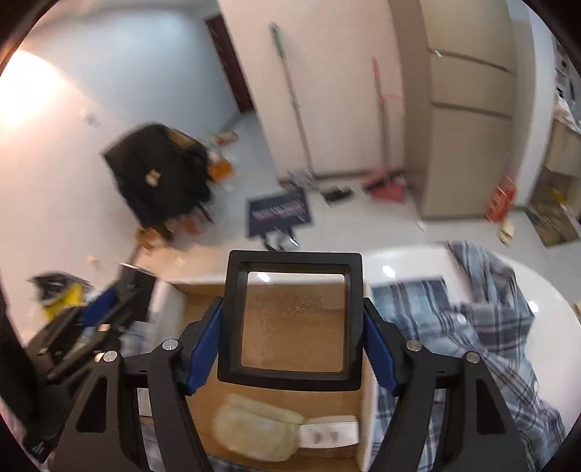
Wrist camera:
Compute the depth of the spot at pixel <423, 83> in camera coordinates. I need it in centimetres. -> Close to 68.6 centimetres.
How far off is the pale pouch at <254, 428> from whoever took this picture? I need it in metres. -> Depth: 0.116 metres.
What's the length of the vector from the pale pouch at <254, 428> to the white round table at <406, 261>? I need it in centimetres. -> They're about 24.7 centimetres apart.
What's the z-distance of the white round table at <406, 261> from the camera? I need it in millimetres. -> 256 millimetres, roughly.
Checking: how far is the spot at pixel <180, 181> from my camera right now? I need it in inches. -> That's 45.7 inches.
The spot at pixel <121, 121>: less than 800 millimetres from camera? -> No
